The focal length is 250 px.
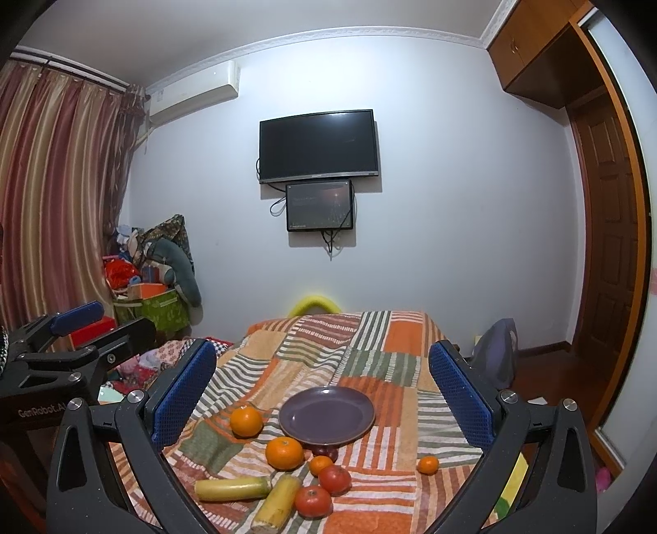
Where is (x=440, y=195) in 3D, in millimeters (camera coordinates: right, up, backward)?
(737, 473, -1390)

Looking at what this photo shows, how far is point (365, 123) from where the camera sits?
1.332 meters

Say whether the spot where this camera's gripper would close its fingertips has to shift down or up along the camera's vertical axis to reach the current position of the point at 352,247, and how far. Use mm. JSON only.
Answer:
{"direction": "up", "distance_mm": 189}

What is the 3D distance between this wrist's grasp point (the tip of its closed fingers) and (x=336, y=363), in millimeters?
566

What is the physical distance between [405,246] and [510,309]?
36.17 inches

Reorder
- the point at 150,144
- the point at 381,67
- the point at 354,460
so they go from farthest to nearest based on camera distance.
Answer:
the point at 150,144 > the point at 381,67 > the point at 354,460

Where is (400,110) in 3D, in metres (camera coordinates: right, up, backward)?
(0.517, 1.044, -1.344)

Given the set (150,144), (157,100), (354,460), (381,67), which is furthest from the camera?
(150,144)

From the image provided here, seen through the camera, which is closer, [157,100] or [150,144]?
[157,100]

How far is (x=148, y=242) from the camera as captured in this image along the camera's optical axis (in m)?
1.530

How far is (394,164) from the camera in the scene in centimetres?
141.0

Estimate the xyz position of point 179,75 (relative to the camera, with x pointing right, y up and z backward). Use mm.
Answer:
(-1247, 1737, -1465)

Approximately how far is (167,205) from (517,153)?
264.4 centimetres

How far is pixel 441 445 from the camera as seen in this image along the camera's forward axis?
1.103 ft

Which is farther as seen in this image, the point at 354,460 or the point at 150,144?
the point at 150,144

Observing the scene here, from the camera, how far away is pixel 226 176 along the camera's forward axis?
5.228 feet

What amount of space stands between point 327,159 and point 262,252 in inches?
28.23

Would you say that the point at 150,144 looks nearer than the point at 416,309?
No

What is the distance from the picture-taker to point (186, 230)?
1696 millimetres

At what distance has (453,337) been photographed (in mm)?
1504

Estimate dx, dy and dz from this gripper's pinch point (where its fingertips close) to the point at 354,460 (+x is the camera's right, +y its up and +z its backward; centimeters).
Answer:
(5.5, -27.5, -20.5)

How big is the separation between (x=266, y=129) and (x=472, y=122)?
1.388 m

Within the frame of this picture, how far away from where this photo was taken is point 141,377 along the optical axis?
812mm

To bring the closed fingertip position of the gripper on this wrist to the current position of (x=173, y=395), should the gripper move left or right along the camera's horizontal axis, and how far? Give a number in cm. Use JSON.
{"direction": "left", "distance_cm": 5.6}

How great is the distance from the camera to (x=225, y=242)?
1.659 metres

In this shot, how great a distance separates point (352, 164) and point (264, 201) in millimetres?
608

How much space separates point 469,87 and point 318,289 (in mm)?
1833
